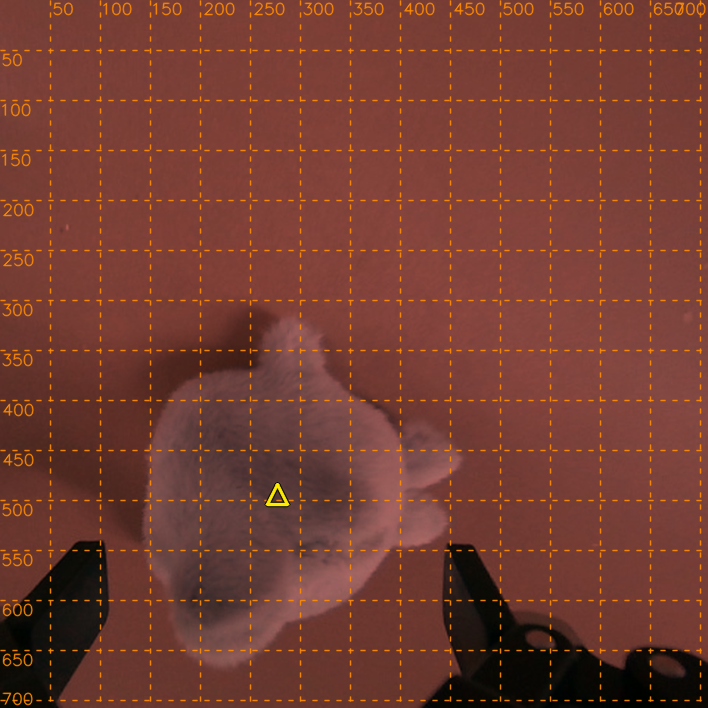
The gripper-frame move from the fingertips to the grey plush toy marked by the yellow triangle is 0.0 centimetres to the right, 2.0 centimetres up and 1.1 centimetres forward.
